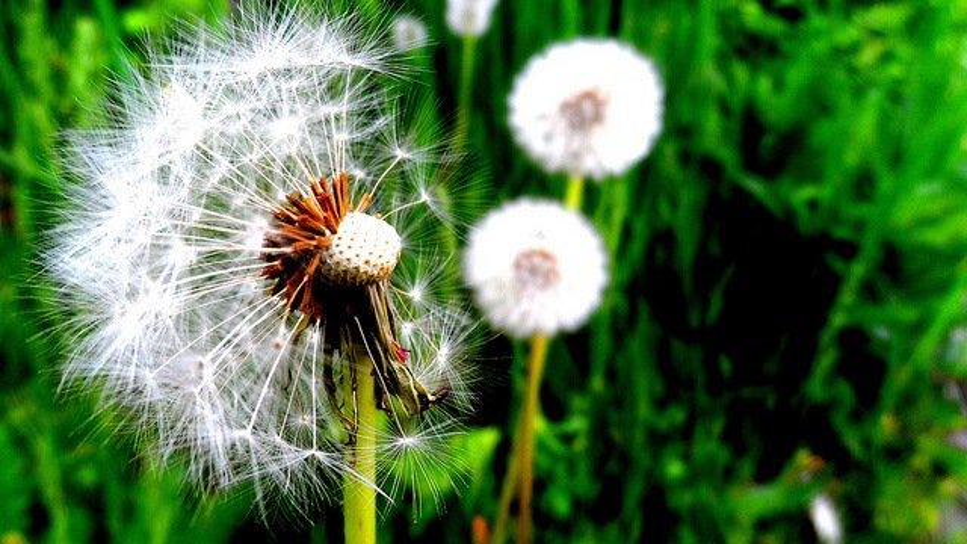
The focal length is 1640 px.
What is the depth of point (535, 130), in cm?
20.8
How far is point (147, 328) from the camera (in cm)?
14.5
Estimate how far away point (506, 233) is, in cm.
19.8
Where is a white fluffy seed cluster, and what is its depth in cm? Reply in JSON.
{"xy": [212, 250], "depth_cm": 14.7}
